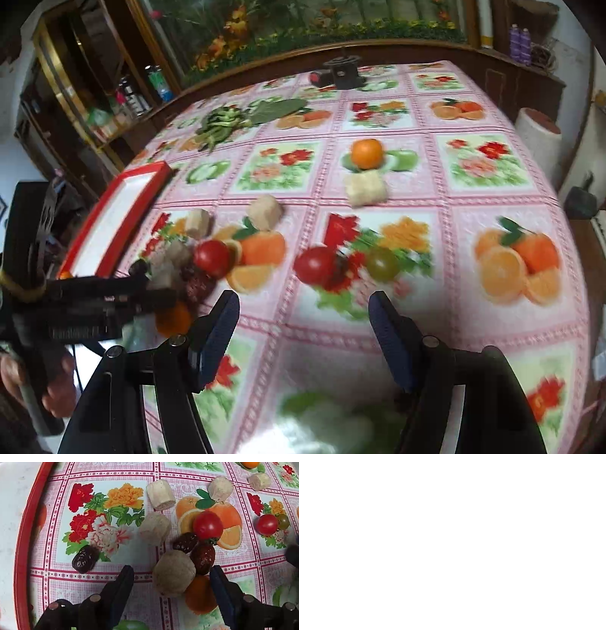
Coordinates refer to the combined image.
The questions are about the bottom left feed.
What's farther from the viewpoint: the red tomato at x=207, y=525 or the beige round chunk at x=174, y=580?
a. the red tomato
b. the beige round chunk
a.

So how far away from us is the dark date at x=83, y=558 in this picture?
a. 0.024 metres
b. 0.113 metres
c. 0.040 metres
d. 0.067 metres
b.

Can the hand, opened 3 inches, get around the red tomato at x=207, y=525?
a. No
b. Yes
b.

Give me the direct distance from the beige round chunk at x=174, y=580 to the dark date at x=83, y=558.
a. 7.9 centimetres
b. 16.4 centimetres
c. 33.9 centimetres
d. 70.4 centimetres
a.

